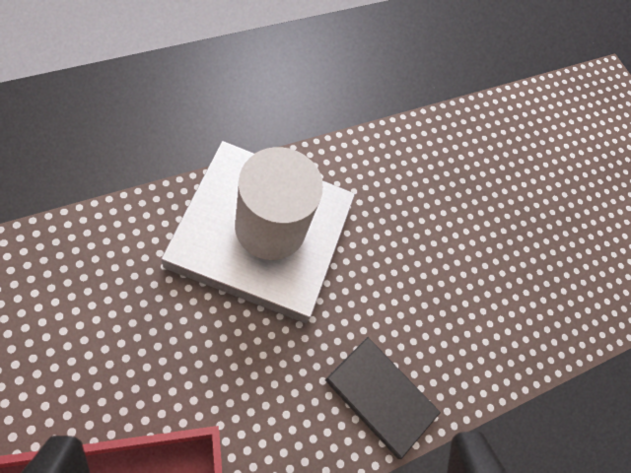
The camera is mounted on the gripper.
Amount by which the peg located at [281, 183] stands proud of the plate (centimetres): 5.3 centimeters
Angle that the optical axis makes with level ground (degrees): 65 degrees
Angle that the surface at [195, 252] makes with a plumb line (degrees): 90 degrees
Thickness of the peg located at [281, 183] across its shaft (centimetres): 4.3 centimeters
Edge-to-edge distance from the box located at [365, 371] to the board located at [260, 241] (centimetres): 3.0 centimeters
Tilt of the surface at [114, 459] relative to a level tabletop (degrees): 0 degrees
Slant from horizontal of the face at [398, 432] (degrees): 0 degrees
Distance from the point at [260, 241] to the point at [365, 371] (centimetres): 9.4 centimeters
